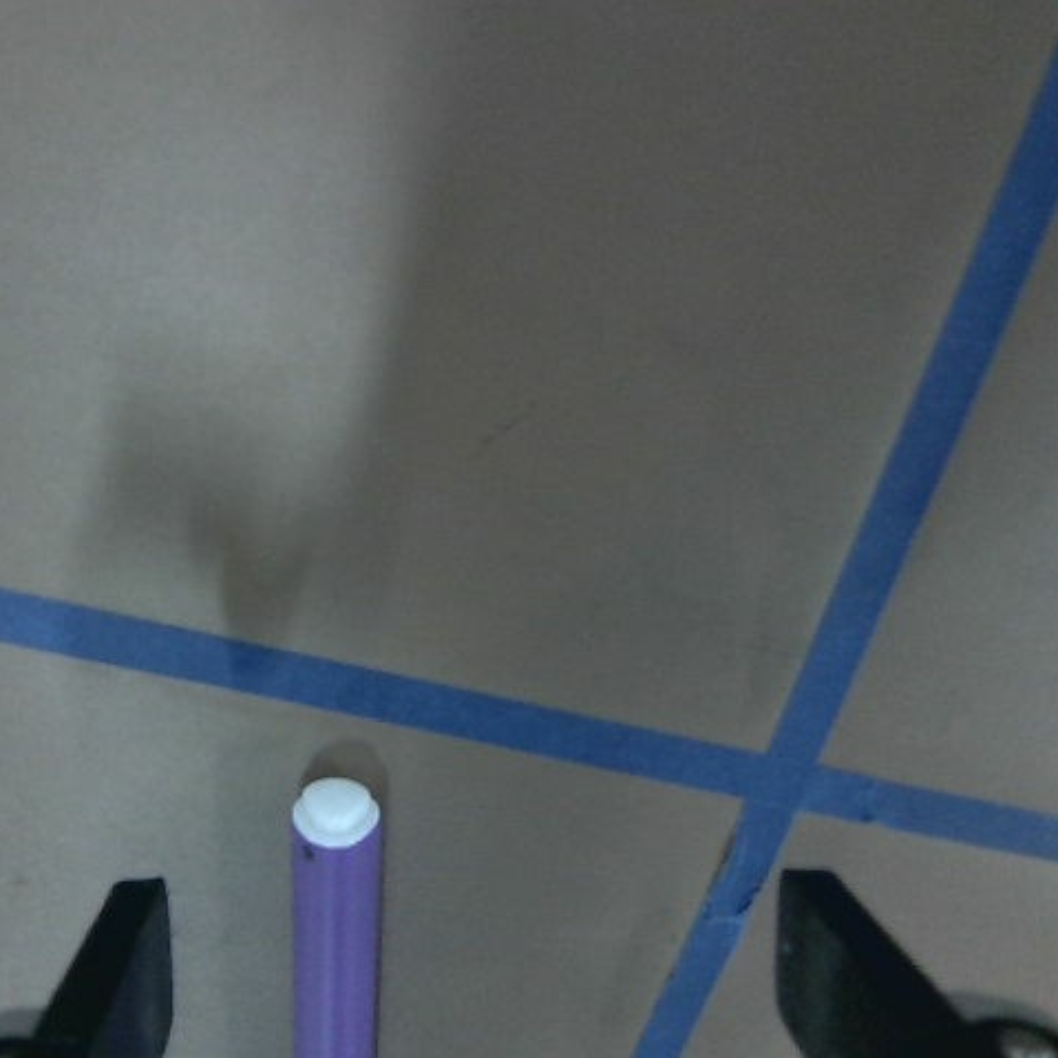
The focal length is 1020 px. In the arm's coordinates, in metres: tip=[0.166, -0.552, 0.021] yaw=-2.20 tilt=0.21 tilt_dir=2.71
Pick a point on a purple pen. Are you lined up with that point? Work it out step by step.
Purple pen: pixel (334, 813)
Spot straight below the gripper: (449, 792)
Error right in the picture ≈ -0.020 m
Error up in the picture ≈ 0.002 m
Picture right, in the arm's axes = (cos(yaw), sin(yaw)) = (cos(-2.20), sin(-2.20)) = (-0.589, -0.808)
Picture up, in the arm's axes = (-sin(yaw), cos(yaw)) = (0.808, -0.589)
Move = error right × picture right + error up × picture up = -0.020 × (-0.589, -0.808) + 0.002 × (0.808, -0.589) = (0.013, 0.015) m
Target = tip + move = (0.166, -0.552) + (0.013, 0.015) = (0.179, -0.537) m
Length of the move = √(0.013² + 0.015²) = 0.01985 m
Lined up (within 0.02 m)? 0.01985 < 0.02, so yes
